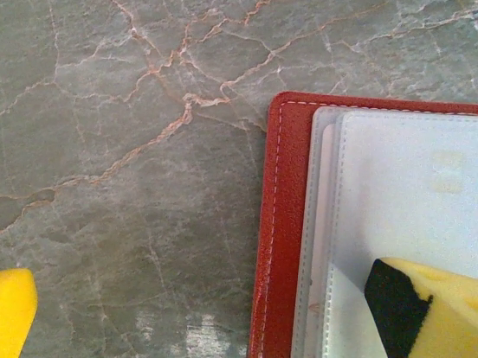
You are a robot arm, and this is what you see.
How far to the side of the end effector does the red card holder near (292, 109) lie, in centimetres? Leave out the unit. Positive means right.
2.7
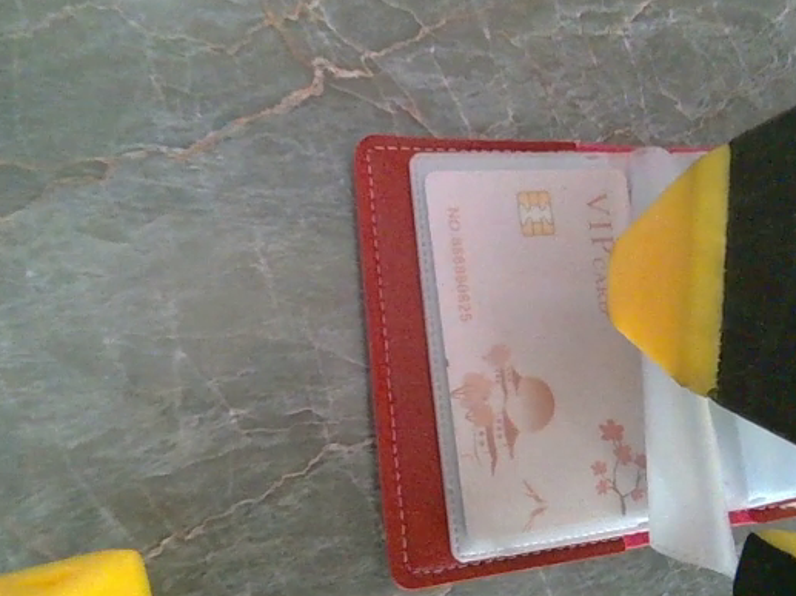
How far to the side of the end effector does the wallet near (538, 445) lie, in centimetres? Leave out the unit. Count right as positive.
2.3
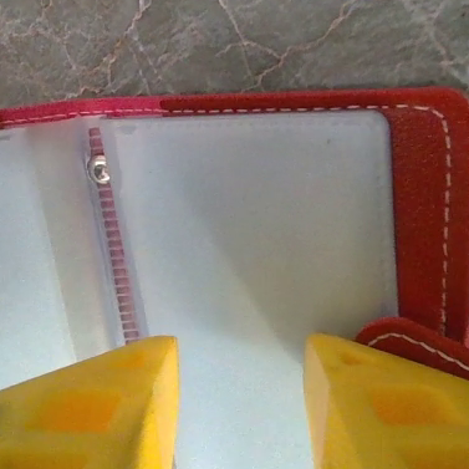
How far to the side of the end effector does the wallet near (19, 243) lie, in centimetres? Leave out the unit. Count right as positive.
-5.0
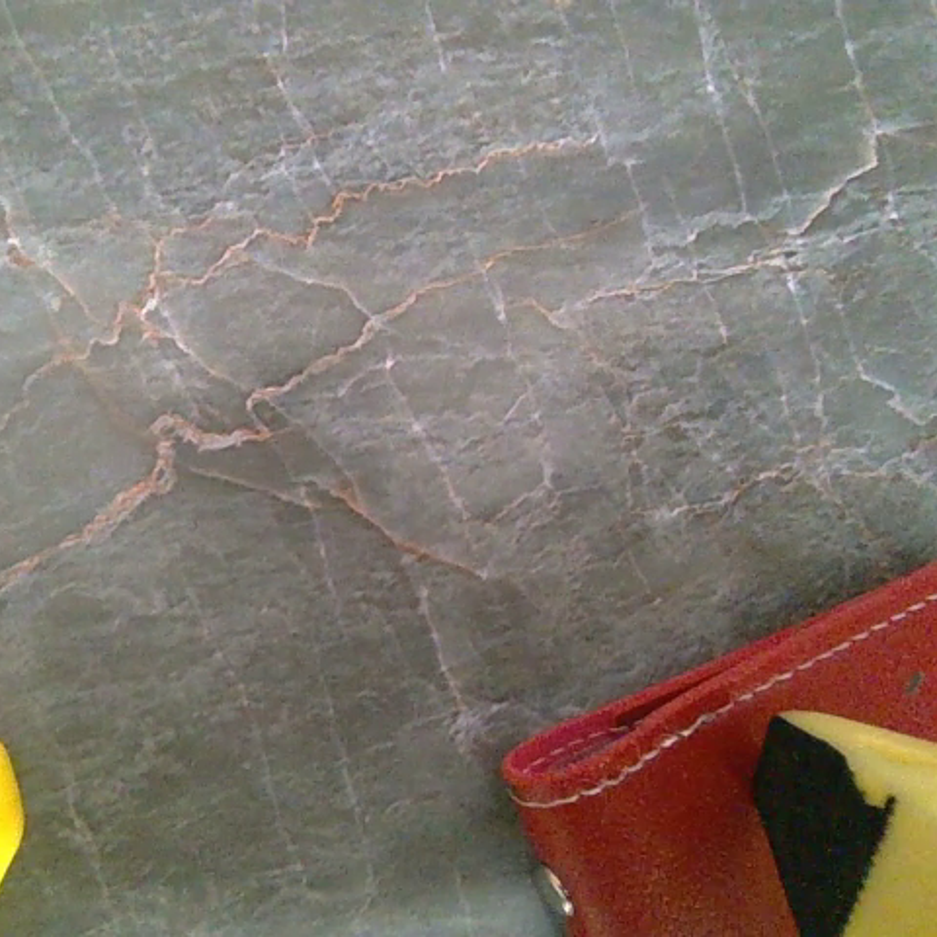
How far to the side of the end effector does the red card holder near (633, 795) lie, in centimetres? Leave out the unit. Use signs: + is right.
3.1
